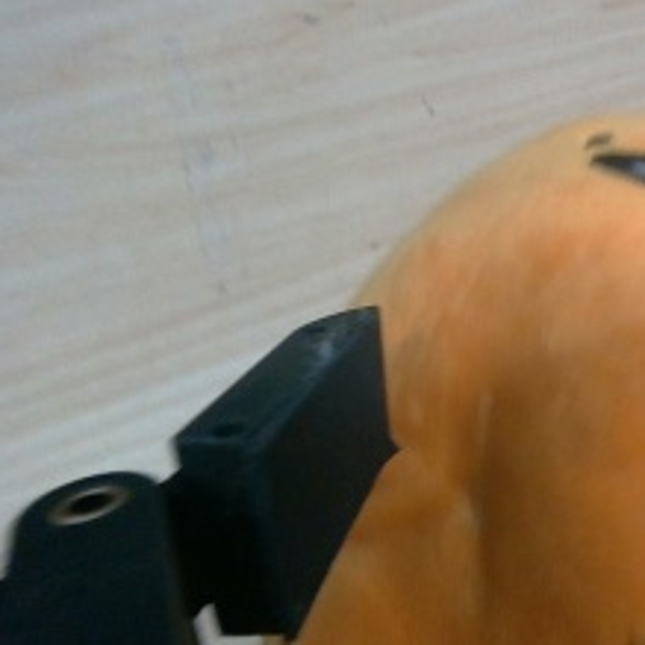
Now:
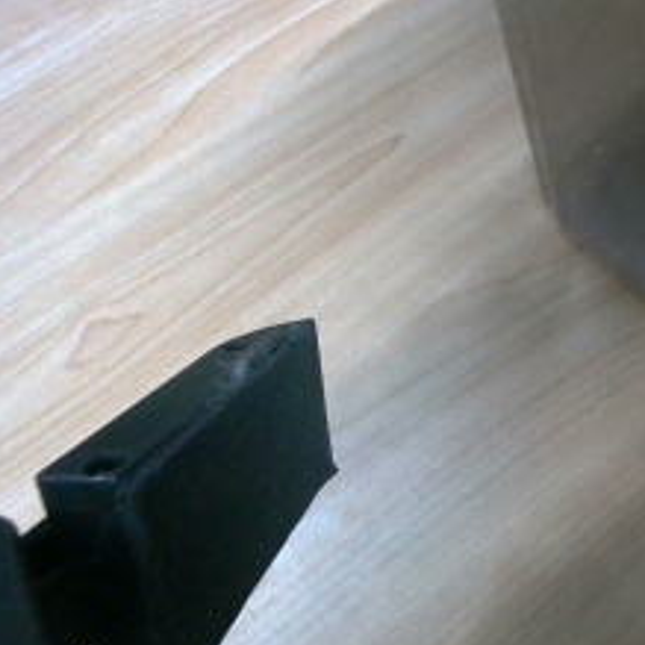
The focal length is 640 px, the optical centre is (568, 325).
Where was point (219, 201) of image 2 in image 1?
out of view
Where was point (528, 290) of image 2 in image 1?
out of view
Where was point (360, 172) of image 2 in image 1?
out of view
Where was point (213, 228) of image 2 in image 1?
out of view
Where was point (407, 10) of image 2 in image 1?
out of view
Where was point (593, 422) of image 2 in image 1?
out of view
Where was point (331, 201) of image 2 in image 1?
out of view
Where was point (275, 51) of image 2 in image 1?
out of view
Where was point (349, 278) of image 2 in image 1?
out of view
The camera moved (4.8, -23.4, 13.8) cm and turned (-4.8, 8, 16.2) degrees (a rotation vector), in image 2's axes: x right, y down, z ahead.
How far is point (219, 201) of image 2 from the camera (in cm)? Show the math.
In image 1: out of view, so can't triangulate
Depth by eye ~ 19.5 cm
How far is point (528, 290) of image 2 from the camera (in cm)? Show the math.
In image 1: out of view, so can't triangulate
Depth by eye ~ 18.0 cm
